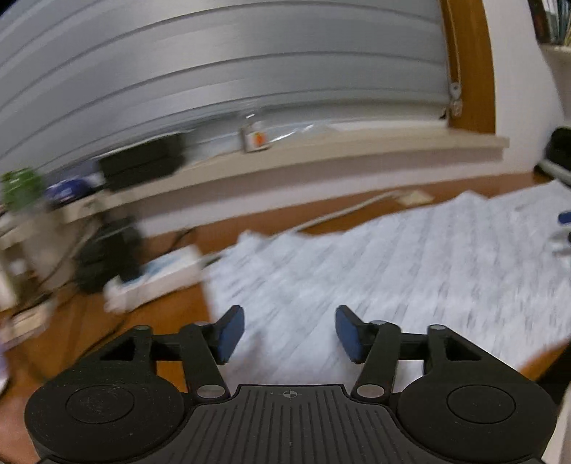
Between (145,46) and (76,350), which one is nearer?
(76,350)

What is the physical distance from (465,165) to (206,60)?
2.035ft

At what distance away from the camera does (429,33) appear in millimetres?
456

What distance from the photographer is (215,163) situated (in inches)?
15.99

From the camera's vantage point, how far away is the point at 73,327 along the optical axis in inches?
10.15

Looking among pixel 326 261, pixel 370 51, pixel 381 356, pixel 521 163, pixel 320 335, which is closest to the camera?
pixel 381 356

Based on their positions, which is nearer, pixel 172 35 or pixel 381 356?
pixel 381 356

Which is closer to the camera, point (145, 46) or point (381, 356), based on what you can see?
point (381, 356)

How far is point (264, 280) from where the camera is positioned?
11.14 inches

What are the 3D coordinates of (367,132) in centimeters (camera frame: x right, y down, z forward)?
(16.5, -20.4, 51.6)

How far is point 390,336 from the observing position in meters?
0.087

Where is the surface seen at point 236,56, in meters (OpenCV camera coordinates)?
(-0.091, -0.324, 0.426)

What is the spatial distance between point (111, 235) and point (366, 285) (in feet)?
0.913

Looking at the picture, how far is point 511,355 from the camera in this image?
0.154 metres

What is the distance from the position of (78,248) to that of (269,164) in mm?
337

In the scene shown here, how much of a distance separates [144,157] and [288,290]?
0.303 meters

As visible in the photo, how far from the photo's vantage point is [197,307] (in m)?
0.282

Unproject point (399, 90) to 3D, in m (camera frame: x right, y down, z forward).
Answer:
(0.253, -0.319, 0.516)

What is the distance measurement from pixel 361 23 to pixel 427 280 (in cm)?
51.9

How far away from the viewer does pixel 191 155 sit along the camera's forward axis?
0.430 meters

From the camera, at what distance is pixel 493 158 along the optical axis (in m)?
0.563

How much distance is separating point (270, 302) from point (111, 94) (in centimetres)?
48.2

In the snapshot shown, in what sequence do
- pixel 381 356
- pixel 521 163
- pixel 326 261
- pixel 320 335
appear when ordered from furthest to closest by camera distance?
pixel 521 163, pixel 326 261, pixel 320 335, pixel 381 356
